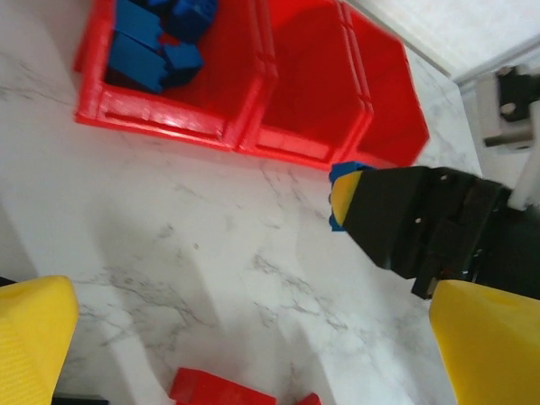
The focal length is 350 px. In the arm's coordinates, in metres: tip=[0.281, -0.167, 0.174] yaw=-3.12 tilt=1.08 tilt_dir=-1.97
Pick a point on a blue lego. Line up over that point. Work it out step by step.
Blue lego: pixel (193, 12)
Going straight down, the gripper lands at: (92, 320)
Error right in the picture ≈ 0.024 m
Error up in the picture ≈ 0.241 m
Picture right, in the arm's axes = (cos(yaw), sin(yaw)) = (cos(-3.12), sin(-3.12)) = (-1.000, -0.022)
Picture up, in the arm's axes = (-sin(yaw), cos(yaw)) = (0.022, -1.000)
Move = error right · picture right + error up · picture up = 0.024 · (-1.000, -0.022) + 0.241 · (0.022, -1.000) = (-0.019, -0.242) m
New position = tip + move = (0.281, -0.167) + (-0.019, -0.242) = (0.262, -0.409) m
Length of the move = √((-0.019)² + (-0.242)²) = 0.243 m
Lined up before the move (within 0.02 m)? 0.243 ≥ 0.02, so no
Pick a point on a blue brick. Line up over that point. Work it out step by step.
Blue brick: pixel (131, 59)
Going straight down, the gripper lands at: (92, 320)
Error right in the picture ≈ -0.015 m (as if seen from straight overhead; perspective puts the point's pixel right of the landing spot)
Error up in the picture ≈ 0.172 m
Picture right, in the arm's axes = (cos(yaw), sin(yaw)) = (cos(-3.12), sin(-3.12)) = (-1.000, -0.022)
Picture up, in the arm's axes = (-sin(yaw), cos(yaw)) = (0.022, -1.000)
Move = error right · picture right + error up · picture up = -0.015 · (-1.000, -0.022) + 0.172 · (0.022, -1.000) = (0.019, -0.172) m
New position = tip + move = (0.281, -0.167) + (0.019, -0.172) = (0.300, -0.339) m
Length of the move = √(0.019² + (-0.172)²) = 0.173 m
Lined up before the move (within 0.02 m)? 0.173 ≥ 0.02, so no
